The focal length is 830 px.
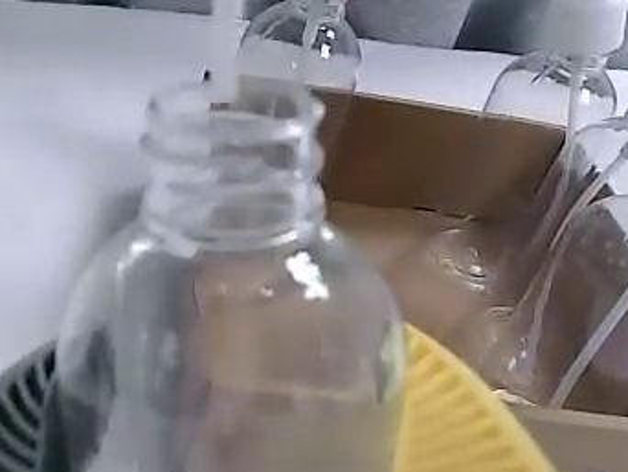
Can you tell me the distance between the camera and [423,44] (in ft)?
1.54

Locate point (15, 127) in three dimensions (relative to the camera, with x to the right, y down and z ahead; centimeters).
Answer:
(-10.6, -3.8, 28.5)

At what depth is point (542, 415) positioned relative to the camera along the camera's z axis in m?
0.21

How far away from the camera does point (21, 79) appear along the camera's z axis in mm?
302

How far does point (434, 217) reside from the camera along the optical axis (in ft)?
1.10

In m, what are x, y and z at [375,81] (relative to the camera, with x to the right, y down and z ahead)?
(0.031, -0.078, 0.425)

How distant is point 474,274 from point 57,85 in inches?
6.69

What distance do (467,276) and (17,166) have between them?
6.45 inches

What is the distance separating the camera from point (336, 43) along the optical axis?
24.2cm

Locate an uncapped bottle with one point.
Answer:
(234,344)

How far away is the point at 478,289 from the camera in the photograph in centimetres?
30.9

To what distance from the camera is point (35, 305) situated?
0.794 ft

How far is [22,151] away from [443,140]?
0.15m

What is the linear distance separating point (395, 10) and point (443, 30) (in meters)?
0.03

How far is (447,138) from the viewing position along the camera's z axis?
0.32m
